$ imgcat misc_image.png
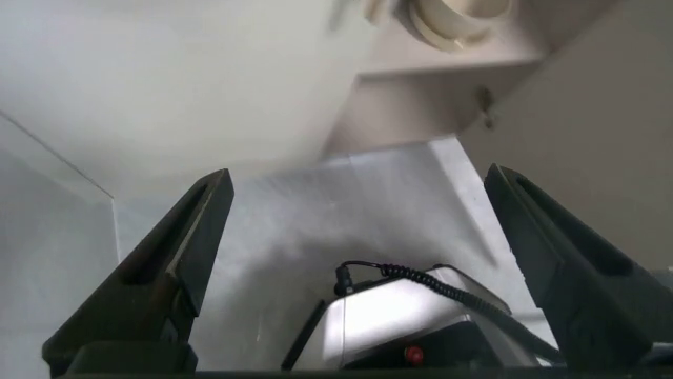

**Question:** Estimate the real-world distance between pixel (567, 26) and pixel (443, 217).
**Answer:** approximately 0.485 m

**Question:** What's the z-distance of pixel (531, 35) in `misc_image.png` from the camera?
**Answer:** approximately 0.591 m

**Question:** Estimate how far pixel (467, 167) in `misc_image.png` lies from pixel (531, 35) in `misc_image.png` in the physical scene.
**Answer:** approximately 0.421 m

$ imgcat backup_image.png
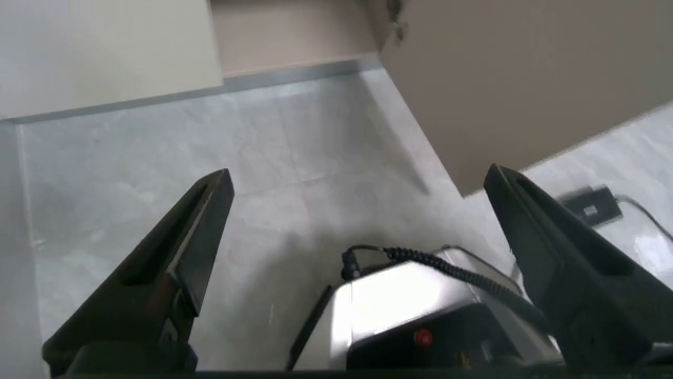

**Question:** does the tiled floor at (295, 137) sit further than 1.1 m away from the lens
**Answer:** nope

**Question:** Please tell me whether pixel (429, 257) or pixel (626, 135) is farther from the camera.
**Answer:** pixel (626, 135)

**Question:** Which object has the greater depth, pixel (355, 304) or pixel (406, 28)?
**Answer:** pixel (406, 28)

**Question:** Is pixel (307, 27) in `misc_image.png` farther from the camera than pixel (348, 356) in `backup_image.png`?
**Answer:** nope

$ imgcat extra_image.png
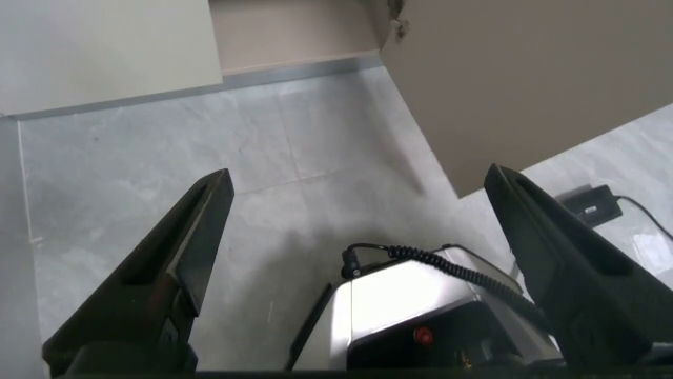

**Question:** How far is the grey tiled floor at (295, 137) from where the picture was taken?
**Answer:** approximately 0.846 m

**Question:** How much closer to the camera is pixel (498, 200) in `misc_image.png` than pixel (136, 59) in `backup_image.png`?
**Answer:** 0.439 m

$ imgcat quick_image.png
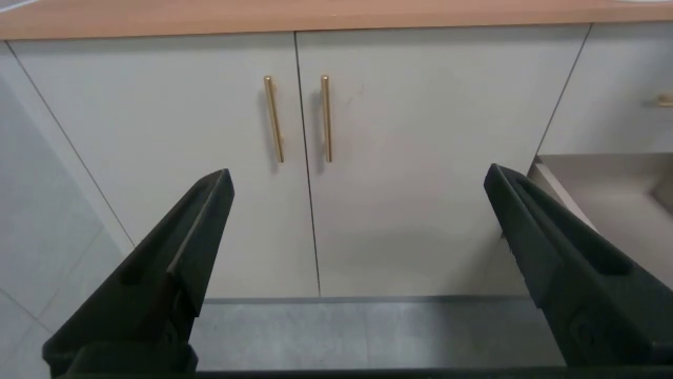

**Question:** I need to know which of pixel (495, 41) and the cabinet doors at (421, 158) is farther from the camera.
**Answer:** the cabinet doors at (421, 158)

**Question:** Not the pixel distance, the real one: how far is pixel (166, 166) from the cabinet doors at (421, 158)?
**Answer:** approximately 0.439 m

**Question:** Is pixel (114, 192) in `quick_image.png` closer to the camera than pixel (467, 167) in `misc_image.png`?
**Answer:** yep

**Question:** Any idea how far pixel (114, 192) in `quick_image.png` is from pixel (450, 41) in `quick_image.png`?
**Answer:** approximately 0.620 m

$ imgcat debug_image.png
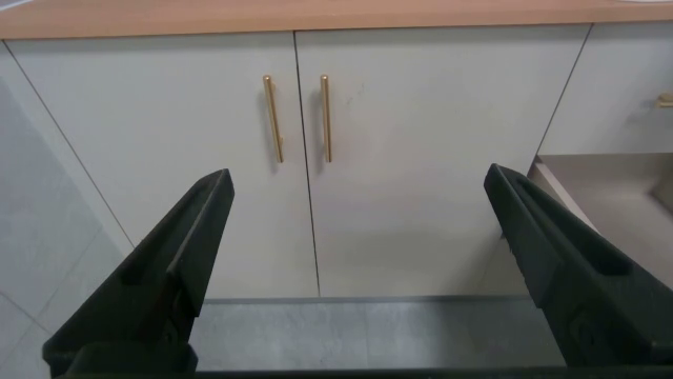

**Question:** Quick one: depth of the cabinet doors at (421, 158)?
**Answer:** approximately 0.584 m

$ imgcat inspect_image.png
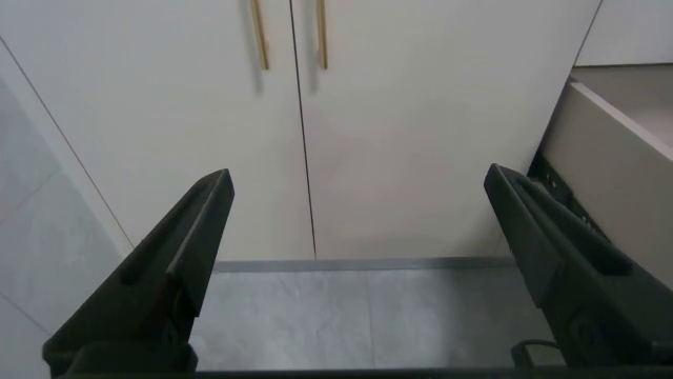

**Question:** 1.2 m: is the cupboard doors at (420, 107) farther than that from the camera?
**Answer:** nope

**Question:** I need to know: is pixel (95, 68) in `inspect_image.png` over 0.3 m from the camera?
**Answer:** yep

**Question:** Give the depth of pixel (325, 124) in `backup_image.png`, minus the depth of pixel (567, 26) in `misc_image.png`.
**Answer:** 0.275 m

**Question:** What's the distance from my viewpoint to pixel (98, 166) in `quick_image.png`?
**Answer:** approximately 0.589 m

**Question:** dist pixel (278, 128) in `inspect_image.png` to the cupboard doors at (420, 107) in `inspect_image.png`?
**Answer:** approximately 0.223 m

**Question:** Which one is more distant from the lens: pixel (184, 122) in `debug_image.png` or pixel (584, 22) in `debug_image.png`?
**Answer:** pixel (184, 122) in `debug_image.png`

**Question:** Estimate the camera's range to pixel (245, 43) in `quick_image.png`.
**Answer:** approximately 0.458 m

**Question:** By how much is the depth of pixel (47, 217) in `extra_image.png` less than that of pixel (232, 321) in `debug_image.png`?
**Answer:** 0.246 m

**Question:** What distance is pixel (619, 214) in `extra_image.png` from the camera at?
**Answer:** approximately 0.955 m

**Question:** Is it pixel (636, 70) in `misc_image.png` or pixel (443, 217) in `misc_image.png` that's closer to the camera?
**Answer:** pixel (636, 70) in `misc_image.png`

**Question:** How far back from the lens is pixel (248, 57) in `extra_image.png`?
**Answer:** approximately 0.737 m

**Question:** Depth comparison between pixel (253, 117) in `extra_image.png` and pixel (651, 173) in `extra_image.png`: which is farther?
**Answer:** pixel (651, 173) in `extra_image.png`

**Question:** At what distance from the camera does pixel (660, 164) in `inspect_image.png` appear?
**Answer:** approximately 0.422 m

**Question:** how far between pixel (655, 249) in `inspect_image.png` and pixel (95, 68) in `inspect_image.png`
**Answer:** approximately 0.794 m

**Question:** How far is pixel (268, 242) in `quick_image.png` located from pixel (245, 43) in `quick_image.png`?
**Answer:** approximately 0.403 m

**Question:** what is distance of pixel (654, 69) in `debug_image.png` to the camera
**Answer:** approximately 0.492 m

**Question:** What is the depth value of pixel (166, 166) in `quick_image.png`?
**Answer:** approximately 0.590 m

